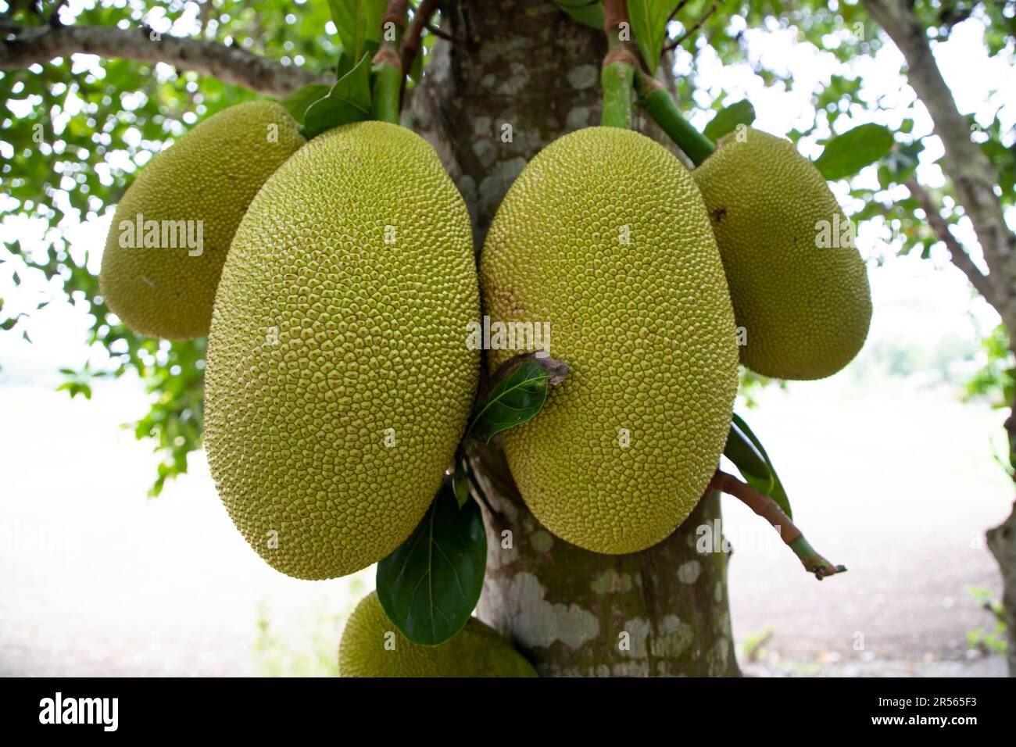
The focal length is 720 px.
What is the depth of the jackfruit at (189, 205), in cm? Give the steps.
Edge pixels: (261, 101), (143, 335)
True span ≈ 35.5 cm
Span in the image = √((261 − 143)² + (335 − 101)²) = 262 px
Depth = focal length × true span / span in the image = 720 × 35.5 / 262 = 97.6 cm
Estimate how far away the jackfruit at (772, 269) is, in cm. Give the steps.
Edge pixels: (756, 129), (819, 380)
True span ≈ 34.4 cm
Span in the image = √((819 − 756)² + (380 − 129)²) = 259 px
Depth = focal length × true span / span in the image = 720 × 34.4 / 259 = 95.6 cm
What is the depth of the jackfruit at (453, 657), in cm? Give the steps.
Edge pixels: (338, 666), (533, 667)
True span ≈ 26.5 cm
Span in the image = √((533 − 338)² + (667 − 666)²) = 195 px
Depth = focal length × true span / span in the image = 720 × 26.5 / 195 = 97.8 cm
